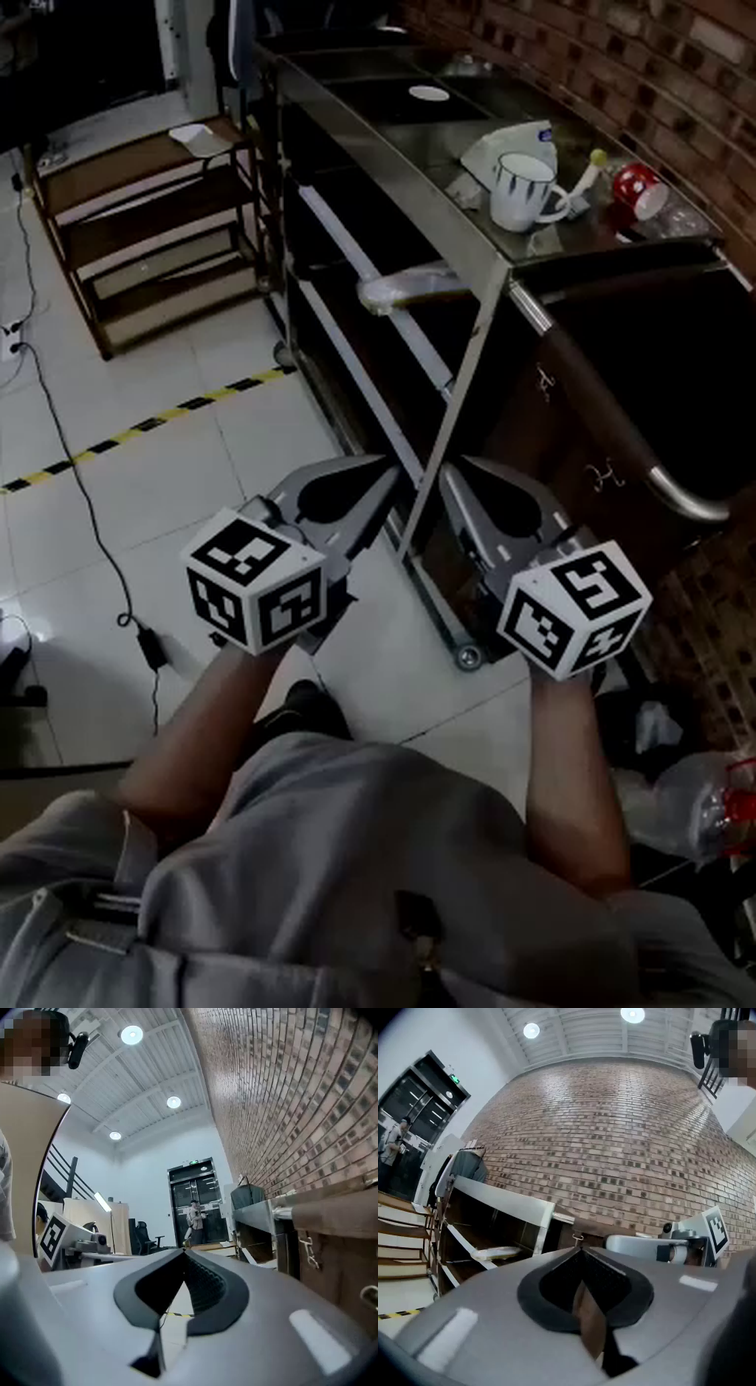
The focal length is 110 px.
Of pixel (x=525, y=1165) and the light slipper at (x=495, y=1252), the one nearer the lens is the light slipper at (x=495, y=1252).
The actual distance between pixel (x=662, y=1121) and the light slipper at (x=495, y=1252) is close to 69 in.
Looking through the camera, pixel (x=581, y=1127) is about 41 in away.
